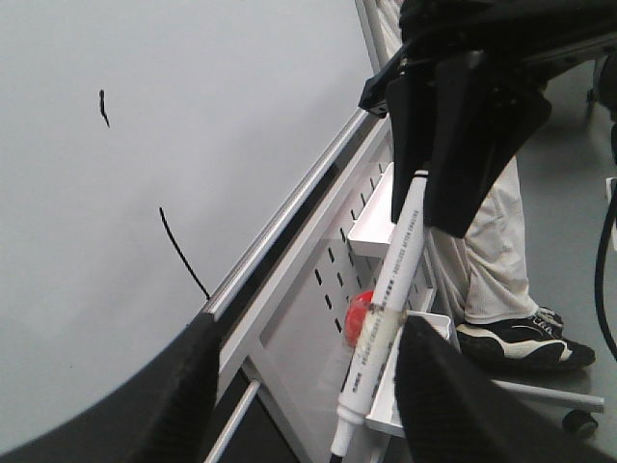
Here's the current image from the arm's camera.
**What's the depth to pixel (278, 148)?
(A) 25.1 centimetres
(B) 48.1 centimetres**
(B)

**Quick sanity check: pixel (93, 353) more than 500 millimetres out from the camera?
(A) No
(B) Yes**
(A)

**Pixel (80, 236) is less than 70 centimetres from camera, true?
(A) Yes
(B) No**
(A)

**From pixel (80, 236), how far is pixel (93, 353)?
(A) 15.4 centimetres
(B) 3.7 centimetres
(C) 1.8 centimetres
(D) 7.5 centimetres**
(D)

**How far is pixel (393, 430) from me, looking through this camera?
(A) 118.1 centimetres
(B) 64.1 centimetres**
(B)

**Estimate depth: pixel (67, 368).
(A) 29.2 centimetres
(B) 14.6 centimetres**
(A)

